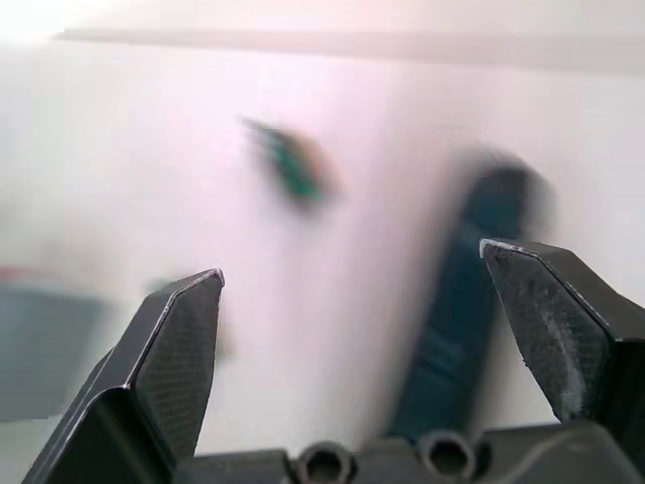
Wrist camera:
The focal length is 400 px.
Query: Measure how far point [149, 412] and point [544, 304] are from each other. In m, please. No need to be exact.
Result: ~0.07 m
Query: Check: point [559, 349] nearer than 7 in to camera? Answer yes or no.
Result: Yes
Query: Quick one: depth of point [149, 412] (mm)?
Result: ~62 mm
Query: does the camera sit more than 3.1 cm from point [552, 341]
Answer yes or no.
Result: Yes
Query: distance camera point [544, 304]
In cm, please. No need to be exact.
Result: ~8 cm
